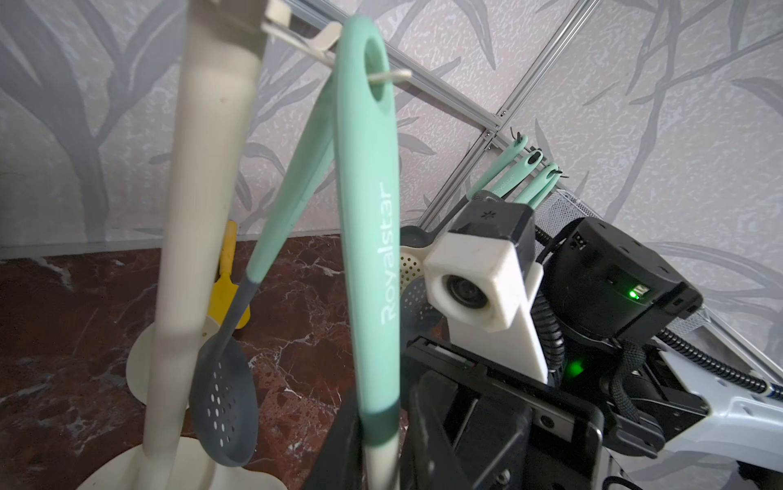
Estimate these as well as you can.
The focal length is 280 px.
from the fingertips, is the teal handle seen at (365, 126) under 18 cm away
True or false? True
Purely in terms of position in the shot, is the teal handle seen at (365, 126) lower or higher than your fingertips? Higher
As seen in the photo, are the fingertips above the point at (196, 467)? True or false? True
